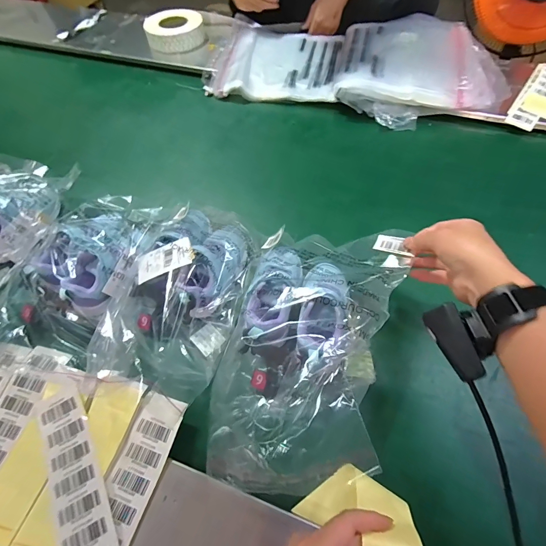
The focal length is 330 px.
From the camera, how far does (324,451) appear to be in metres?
0.30

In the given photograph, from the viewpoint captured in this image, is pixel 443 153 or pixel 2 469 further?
pixel 443 153

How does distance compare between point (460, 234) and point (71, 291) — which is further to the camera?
point (71, 291)

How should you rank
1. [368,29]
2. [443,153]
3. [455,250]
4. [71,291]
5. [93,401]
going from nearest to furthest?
[455,250], [93,401], [71,291], [443,153], [368,29]

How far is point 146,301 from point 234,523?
0.40 m

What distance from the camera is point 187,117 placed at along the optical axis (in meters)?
0.74

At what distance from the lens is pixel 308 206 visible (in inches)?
24.21

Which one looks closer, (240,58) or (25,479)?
(25,479)

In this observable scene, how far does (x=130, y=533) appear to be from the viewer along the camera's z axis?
1.044 ft

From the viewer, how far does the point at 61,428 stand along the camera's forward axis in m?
0.36

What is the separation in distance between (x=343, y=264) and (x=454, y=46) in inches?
25.00

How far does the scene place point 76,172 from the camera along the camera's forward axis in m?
0.56

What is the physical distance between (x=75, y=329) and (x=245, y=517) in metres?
0.41

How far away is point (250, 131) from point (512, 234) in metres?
0.53

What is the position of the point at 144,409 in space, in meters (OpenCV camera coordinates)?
(-0.147, 0.156, 0.373)

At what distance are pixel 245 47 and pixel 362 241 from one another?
65.2 centimetres

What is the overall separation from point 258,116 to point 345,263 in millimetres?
477

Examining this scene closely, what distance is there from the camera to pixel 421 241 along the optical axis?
0.38 meters

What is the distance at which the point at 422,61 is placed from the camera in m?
0.69

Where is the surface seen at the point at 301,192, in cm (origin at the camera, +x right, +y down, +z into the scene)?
(5.4, -15.6, 62.8)

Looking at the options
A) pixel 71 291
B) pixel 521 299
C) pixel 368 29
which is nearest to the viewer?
pixel 521 299

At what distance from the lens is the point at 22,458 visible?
359mm

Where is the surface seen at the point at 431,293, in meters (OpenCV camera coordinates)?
(0.216, 0.027, 0.445)
